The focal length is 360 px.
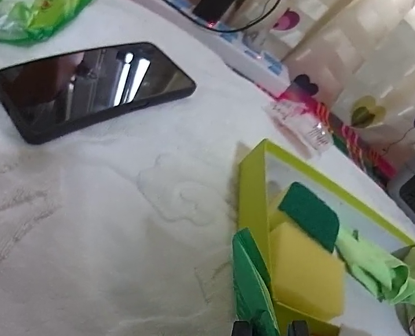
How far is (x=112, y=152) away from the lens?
23.4 cm

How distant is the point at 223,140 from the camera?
31.3 cm

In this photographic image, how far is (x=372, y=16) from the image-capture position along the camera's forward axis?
1.536 ft

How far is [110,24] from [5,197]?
22.7 cm

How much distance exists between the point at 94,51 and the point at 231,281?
0.210 m

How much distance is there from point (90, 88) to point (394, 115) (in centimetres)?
52.4

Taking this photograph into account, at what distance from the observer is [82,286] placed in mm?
163

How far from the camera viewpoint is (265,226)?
0.216m

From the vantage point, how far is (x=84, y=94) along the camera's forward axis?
239 millimetres

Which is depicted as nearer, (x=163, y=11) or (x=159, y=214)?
(x=159, y=214)

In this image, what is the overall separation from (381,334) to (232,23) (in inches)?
18.98

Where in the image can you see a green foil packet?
(257, 293)

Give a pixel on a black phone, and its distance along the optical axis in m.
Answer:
(92, 90), 0.245 m

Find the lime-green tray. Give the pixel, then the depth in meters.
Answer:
[254, 189], 0.255 meters

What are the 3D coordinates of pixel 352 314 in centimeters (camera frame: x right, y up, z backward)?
(11.8, -11.9, -25.7)

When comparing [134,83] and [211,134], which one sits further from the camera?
[211,134]

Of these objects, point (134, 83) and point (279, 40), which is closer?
point (134, 83)

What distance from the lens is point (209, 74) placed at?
1.252 ft

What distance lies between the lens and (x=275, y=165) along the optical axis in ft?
0.985

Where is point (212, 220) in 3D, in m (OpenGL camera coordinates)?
(0.003, -0.037, -0.245)
